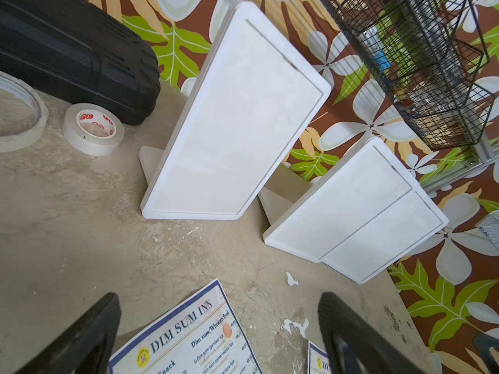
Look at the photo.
<question>how much sideways and how much vertical for the gripper to target the menus at (193, 343)
Reply in plain English.</question>
<answer>Approximately 3.0 centimetres left and 14.2 centimetres down.</answer>
<question>What's the depth to the menus at (193, 343)? Reply in plain English.</question>
<answer>I'd say 21.4 centimetres.</answer>
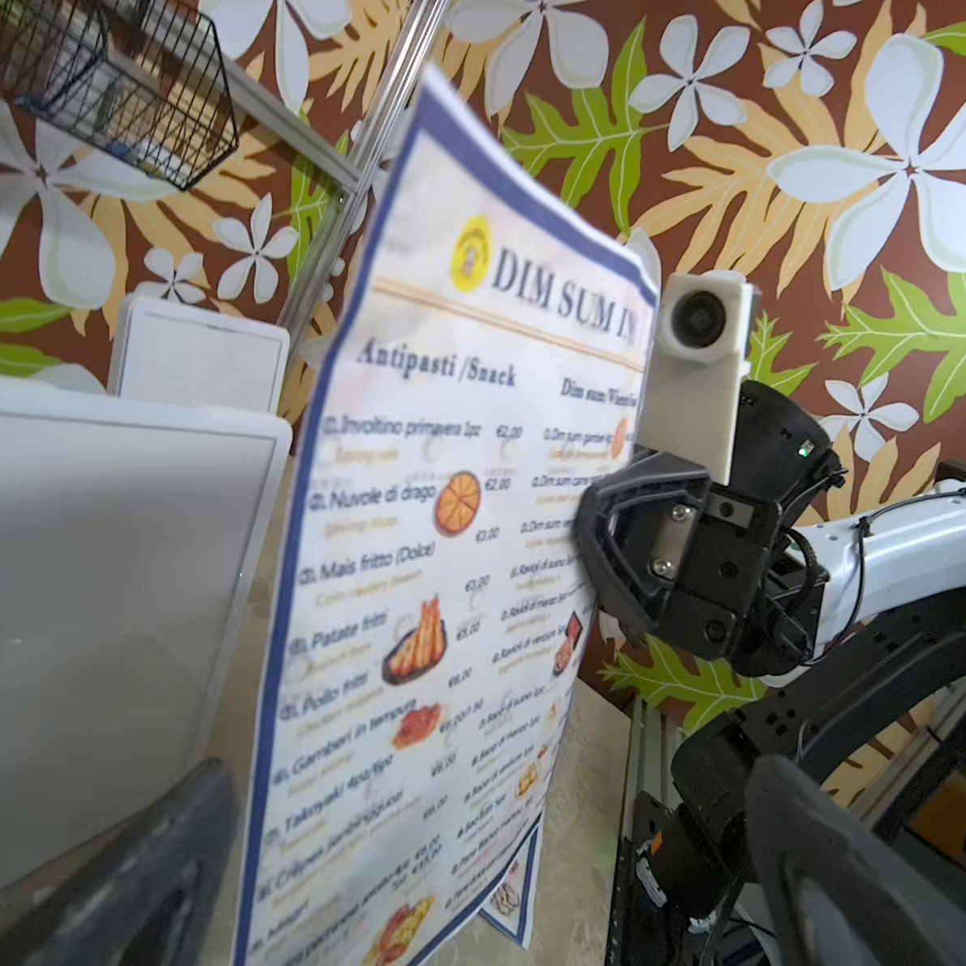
<question>how much sideways and how much vertical for the gripper to target the menus at (475, 404)
Reply in plain English.</question>
<answer>Approximately 0.6 centimetres left and 4.9 centimetres up.</answer>
<question>What's the depth to the menus at (475, 404)? Reply in plain English.</question>
<answer>I'd say 11.6 centimetres.</answer>
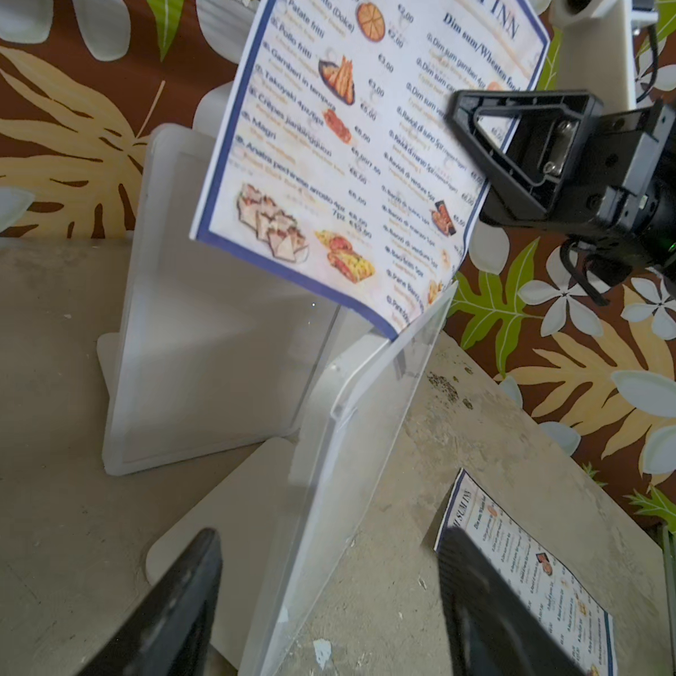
<question>how much sideways and how much vertical for the gripper to target the menu at (344, 188)
Reply in plain English.</question>
<answer>Approximately 0.4 centimetres right and 6.6 centimetres up.</answer>
<question>What's the depth to the menu at (344, 188)? Reply in plain English.</question>
<answer>I'd say 16.8 centimetres.</answer>
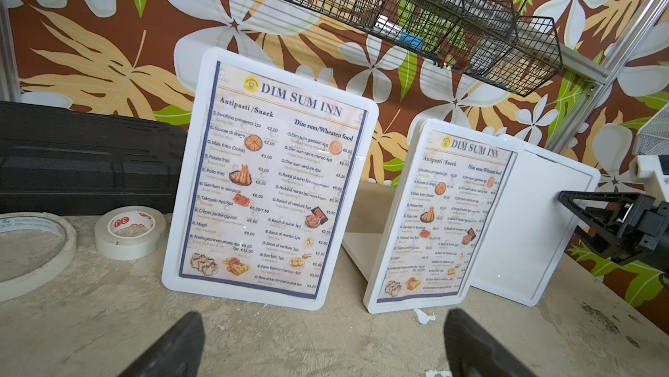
<question>What's the depth to the framed menus at (282, 132)? Reply in plain English.</question>
<answer>I'd say 25.5 centimetres.</answer>
